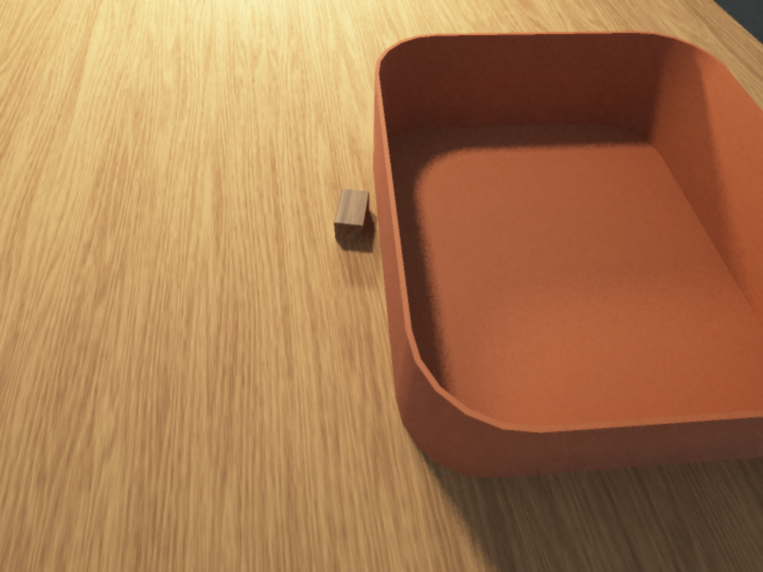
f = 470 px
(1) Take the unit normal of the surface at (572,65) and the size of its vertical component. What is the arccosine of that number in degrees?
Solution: 90
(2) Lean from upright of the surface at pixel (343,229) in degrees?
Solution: 1
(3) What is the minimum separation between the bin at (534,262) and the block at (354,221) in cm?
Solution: 0.8
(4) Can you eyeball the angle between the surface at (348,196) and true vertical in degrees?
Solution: 90
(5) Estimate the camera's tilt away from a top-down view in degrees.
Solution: 34
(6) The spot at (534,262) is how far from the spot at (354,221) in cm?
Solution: 16.9
